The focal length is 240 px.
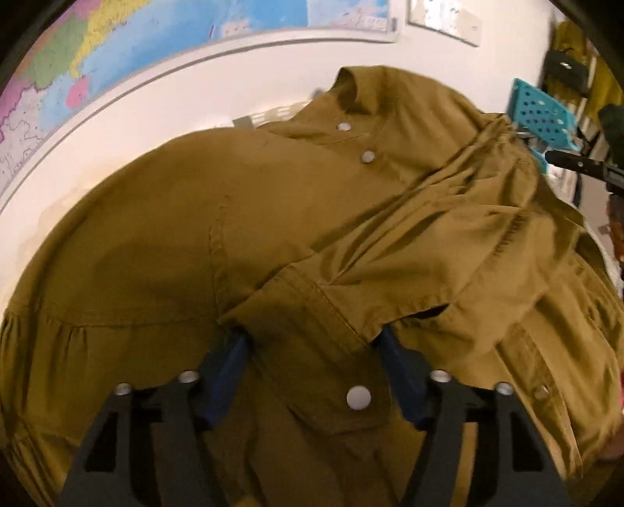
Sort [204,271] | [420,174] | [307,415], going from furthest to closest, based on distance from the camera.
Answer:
[420,174]
[204,271]
[307,415]

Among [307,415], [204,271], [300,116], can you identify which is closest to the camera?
[307,415]

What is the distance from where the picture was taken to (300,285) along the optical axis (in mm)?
110

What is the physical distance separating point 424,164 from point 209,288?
7.69 inches

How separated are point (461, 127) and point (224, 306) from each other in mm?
286

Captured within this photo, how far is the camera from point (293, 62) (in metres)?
0.225

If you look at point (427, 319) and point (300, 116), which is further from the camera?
point (300, 116)

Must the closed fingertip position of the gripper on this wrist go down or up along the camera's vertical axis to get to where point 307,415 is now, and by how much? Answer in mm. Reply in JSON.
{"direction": "down", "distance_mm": 31}

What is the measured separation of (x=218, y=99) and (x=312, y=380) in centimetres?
31.1

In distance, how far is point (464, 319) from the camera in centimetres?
10.5

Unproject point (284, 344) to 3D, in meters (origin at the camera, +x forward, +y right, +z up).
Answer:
(0.107, -0.013, -0.035)

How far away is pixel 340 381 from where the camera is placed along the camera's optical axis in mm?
99

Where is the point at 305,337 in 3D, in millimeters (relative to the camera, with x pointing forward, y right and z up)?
(105, -3, -31)

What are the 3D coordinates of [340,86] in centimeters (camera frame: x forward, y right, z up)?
(23.0, 3.6, 22.3)

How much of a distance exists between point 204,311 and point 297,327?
0.166 feet

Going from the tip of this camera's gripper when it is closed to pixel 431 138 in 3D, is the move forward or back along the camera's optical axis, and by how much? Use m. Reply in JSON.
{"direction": "forward", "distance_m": 0.060}

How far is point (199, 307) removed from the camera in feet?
0.378

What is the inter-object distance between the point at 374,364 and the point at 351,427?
0.032m

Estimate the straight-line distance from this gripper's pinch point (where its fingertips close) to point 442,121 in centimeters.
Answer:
25.2

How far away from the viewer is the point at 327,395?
0.097m

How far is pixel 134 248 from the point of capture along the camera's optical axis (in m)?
0.111

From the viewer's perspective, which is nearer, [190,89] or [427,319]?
[427,319]

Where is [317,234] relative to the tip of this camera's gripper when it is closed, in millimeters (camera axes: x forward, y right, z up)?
(6, 4, 55)

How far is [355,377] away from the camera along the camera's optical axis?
0.325 feet

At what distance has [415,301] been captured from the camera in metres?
0.107
